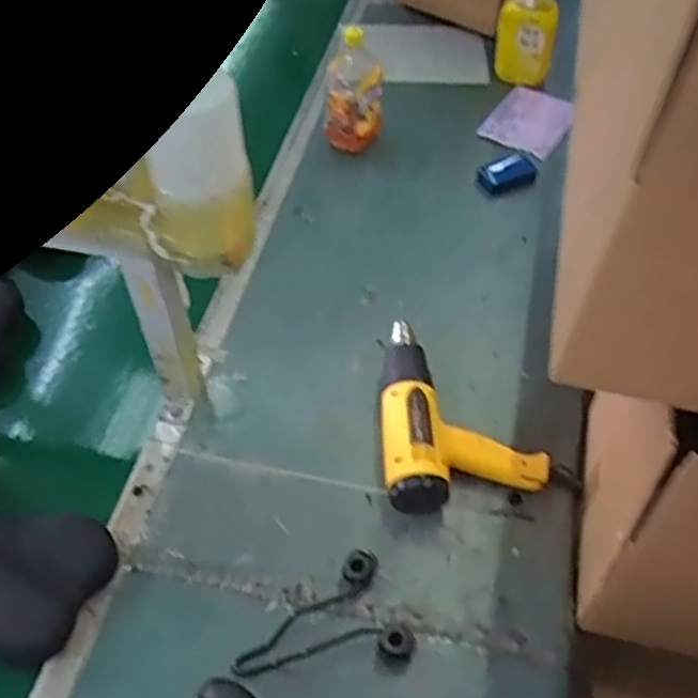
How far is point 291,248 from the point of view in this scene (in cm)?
118.4

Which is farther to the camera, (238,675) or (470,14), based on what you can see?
(470,14)

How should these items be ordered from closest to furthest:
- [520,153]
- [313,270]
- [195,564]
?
[195,564]
[313,270]
[520,153]

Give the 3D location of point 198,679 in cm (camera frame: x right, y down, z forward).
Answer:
(-15.9, 34.9, 79.8)

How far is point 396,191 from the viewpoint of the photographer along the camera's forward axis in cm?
138.4

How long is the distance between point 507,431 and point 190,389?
430 millimetres

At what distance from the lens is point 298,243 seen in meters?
1.199

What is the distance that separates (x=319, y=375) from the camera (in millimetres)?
1084

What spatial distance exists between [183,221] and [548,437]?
0.559 meters

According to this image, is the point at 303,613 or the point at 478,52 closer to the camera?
the point at 303,613

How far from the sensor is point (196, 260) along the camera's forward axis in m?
0.801

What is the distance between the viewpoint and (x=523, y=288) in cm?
114.7

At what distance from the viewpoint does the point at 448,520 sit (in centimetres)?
91.0

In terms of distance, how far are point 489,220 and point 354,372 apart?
0.428 m

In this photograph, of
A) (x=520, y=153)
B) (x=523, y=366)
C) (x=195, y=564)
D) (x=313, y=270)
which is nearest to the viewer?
(x=195, y=564)

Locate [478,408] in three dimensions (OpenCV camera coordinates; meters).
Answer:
(0.181, 0.084, 1.055)

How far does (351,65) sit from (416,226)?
0.305 m

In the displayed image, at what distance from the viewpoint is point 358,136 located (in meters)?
1.372

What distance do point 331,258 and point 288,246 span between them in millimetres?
71

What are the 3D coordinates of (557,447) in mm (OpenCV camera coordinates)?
(280, 132, 1013)

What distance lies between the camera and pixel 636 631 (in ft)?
2.558

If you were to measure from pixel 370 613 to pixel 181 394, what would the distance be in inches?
14.69

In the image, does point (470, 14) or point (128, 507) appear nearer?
point (128, 507)
